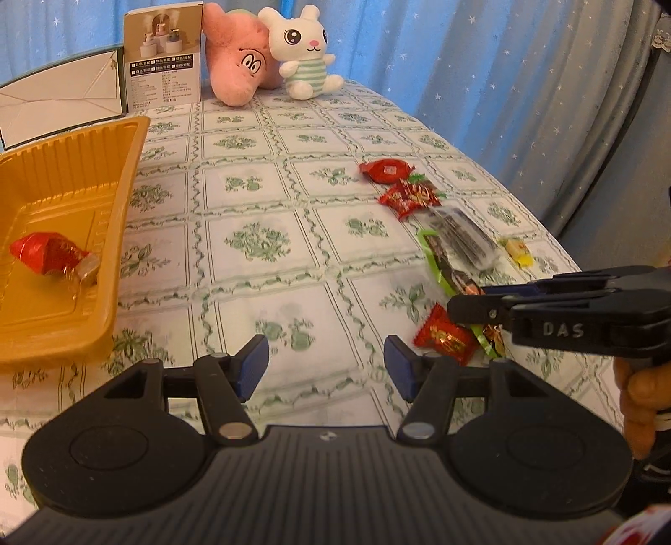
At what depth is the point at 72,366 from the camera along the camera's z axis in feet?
0.49

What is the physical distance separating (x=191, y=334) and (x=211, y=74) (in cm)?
45.1

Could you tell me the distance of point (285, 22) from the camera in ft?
1.34

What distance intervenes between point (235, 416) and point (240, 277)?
168mm

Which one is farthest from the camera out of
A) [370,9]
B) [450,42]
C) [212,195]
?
[450,42]

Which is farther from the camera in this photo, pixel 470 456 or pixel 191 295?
pixel 191 295

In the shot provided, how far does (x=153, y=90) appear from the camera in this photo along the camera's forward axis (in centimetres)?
40.7

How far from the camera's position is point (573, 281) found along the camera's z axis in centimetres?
15.9

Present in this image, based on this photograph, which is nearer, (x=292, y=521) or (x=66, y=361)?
(x=292, y=521)

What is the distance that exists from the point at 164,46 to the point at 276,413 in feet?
1.74

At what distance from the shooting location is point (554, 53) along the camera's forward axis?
627 mm

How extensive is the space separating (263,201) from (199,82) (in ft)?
1.08

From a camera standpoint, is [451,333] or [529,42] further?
[529,42]

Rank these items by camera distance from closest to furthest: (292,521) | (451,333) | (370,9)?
(292,521) → (451,333) → (370,9)

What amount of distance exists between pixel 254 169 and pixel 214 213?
0.08 meters

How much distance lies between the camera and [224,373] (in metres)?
0.09

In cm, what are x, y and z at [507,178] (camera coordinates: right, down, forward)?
(67.8, -32.5, 100.4)

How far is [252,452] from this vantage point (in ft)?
0.17

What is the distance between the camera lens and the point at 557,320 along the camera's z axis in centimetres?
11.0

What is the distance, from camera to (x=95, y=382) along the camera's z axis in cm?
14.7

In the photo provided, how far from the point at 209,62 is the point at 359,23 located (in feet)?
1.30

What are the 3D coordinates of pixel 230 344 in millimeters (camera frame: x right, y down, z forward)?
(-62, 51, 188)

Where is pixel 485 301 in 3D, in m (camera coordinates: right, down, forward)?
(0.095, 0.022, 0.171)
